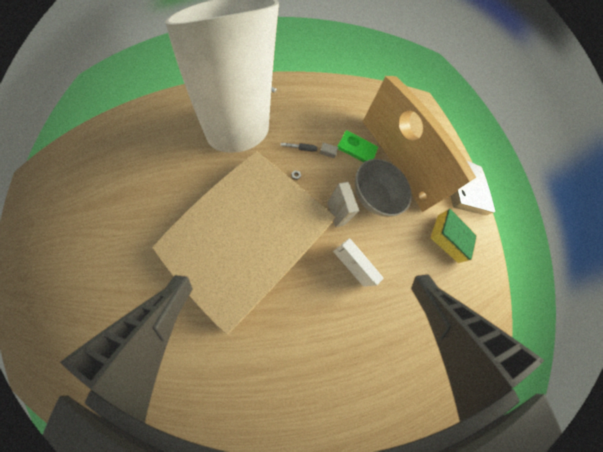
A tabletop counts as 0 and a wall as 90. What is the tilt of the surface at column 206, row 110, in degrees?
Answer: 88
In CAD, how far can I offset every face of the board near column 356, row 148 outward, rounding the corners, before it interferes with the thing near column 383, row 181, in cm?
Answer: 2
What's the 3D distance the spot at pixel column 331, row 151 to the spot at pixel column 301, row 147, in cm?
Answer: 5
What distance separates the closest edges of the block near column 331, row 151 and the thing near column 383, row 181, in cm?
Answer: 5
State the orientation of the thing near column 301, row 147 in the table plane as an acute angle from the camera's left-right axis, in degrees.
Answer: 3
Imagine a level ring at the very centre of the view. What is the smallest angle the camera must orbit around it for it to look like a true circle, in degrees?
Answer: 19
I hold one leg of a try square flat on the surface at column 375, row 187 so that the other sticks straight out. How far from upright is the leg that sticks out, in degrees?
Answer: 0
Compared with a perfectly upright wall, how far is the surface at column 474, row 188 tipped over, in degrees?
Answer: 90
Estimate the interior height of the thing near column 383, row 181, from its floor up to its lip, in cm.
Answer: 3
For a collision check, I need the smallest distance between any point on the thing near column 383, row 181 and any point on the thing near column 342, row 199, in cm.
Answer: 2
